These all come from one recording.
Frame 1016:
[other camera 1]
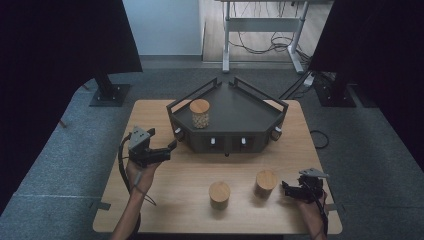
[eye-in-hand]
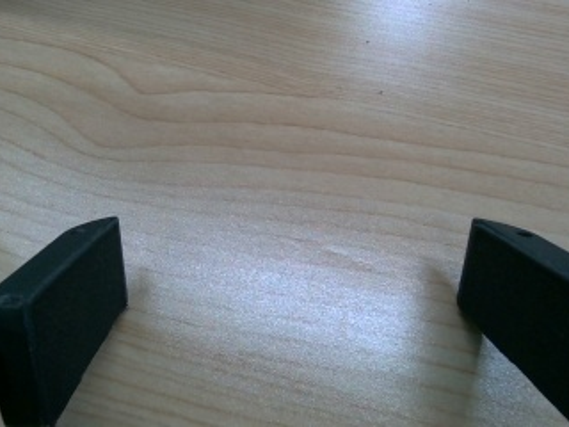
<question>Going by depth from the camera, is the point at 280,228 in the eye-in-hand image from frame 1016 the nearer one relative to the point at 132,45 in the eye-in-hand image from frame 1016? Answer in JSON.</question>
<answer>{"value": true}</answer>
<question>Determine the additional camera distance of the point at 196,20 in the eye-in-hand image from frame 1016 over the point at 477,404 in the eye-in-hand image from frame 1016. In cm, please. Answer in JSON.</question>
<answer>{"value_cm": 5.8}</answer>
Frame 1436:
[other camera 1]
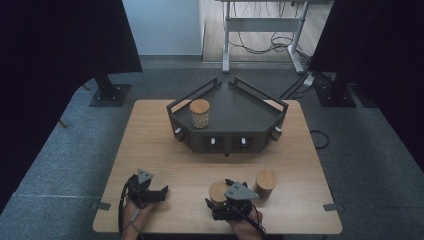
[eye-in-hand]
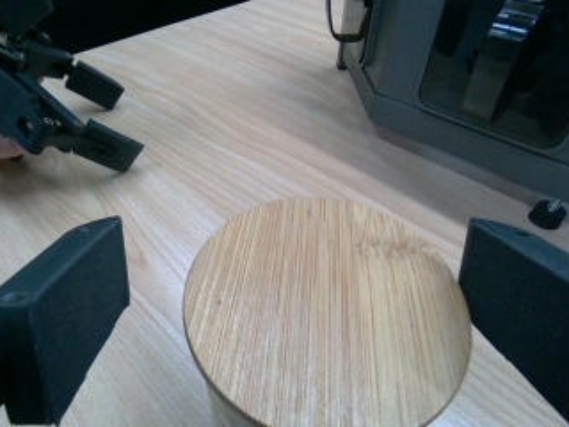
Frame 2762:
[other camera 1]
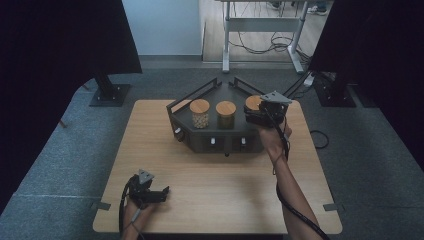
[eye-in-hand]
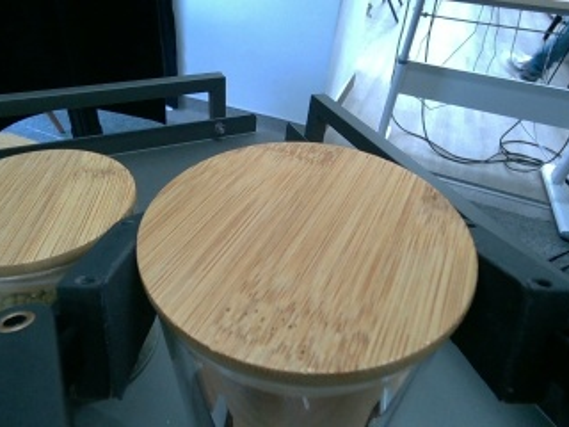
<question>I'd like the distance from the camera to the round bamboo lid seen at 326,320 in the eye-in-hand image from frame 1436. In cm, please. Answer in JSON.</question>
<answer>{"value_cm": 8.8}</answer>
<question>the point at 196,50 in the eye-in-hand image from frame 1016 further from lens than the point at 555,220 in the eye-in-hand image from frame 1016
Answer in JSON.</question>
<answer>{"value": true}</answer>
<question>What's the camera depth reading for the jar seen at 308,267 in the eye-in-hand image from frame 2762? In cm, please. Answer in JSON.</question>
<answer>{"value_cm": 6.0}</answer>
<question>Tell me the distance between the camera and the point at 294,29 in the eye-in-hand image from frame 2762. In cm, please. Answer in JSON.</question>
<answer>{"value_cm": 152.4}</answer>
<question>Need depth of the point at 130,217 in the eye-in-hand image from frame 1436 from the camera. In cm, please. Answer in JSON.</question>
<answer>{"value_cm": 22.9}</answer>
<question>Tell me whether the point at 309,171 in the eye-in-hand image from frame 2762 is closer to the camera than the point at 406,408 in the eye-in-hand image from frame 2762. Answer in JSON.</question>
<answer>{"value": true}</answer>
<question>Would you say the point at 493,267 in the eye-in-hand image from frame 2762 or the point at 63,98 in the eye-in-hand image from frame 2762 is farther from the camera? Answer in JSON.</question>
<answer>{"value": "point at 63,98 in the eye-in-hand image from frame 2762"}</answer>
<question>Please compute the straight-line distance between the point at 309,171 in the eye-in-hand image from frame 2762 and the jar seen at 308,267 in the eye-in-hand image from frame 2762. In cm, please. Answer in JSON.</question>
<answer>{"value_cm": 2.5}</answer>
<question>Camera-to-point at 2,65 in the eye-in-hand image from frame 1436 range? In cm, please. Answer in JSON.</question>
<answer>{"value_cm": 20.1}</answer>
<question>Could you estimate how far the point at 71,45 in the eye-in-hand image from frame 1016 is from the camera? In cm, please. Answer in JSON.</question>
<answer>{"value_cm": 14.0}</answer>
